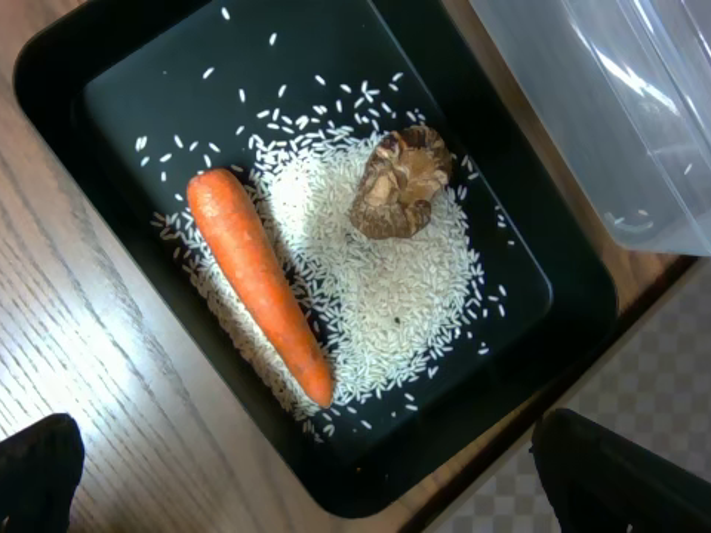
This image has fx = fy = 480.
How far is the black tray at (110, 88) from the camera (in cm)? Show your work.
Physical span ≈ 19.5 cm
Opposite edges: (167, 303), (480, 71)
Span in pixels = sqrt((480 - 167)^2 + (303 - 71)^2) = 390 px
Depth = focal length * physical span / span in pixels = 480 * 19.5 / 390 = 24.0 cm
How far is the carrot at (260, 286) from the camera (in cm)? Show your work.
Physical span ≈ 13.3 cm
Opposite edges: (204, 174), (320, 404)
Span in pixels = sqrt((320 - 204)^2 + (404 - 174)^2) = 258 px
Depth = focal length * physical span / span in pixels = 480 * 13.3 / 258 = 24.7 cm
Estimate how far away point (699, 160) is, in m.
0.195
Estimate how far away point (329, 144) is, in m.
0.259
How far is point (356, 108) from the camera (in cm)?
26.1
